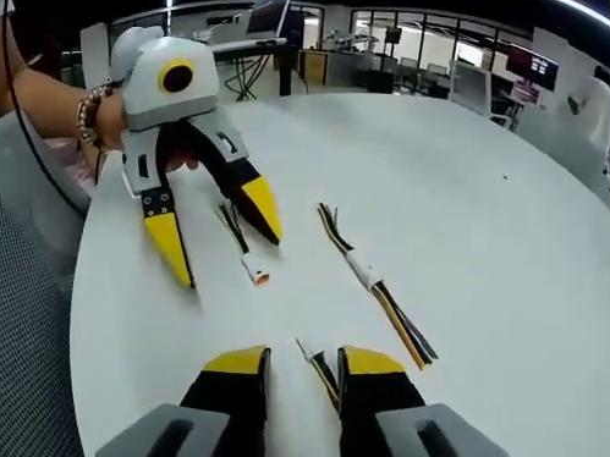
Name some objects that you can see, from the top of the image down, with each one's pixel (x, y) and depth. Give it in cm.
- computer monitor: [393, 34], 323.0 cm
- wire bundle: [227, 215], 23.0 cm
- wire bundle: [421, 351], 13.8 cm
- wire bundle: [318, 362], 13.6 cm

